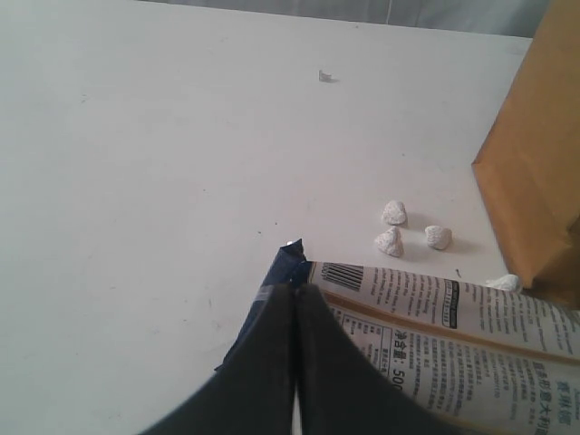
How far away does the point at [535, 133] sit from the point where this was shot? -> 25 cm
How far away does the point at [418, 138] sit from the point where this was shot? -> 39 cm
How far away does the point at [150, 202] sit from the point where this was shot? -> 31 cm
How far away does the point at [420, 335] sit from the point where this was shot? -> 16 cm
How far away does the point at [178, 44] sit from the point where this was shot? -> 51 cm
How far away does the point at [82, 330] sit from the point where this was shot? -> 23 cm
